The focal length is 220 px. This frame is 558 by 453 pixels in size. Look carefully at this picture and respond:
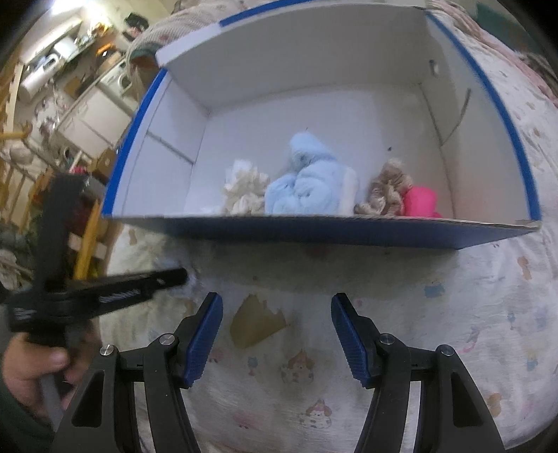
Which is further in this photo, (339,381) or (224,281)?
(224,281)

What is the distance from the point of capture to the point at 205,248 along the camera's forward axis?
0.785 feet

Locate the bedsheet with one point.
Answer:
(456, 333)

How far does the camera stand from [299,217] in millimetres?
90

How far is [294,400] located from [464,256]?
201 millimetres

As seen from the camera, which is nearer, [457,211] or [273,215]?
[273,215]

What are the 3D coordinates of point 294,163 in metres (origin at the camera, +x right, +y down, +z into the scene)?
(0.013, -0.053, 0.179)

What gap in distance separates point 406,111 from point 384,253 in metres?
0.171

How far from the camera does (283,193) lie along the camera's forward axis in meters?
0.166

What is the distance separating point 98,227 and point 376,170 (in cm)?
155.0

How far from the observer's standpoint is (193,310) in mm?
210

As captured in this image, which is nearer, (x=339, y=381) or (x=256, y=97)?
(x=339, y=381)

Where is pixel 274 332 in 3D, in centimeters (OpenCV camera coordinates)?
(-0.4, 9.4, 17.6)

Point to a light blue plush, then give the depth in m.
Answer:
[308,185], 0.147 m

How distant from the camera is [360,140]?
0.210 m

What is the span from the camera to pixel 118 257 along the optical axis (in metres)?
0.285

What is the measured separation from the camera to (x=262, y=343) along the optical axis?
0.571 feet

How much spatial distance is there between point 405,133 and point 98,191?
181.4 cm

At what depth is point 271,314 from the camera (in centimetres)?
18.5
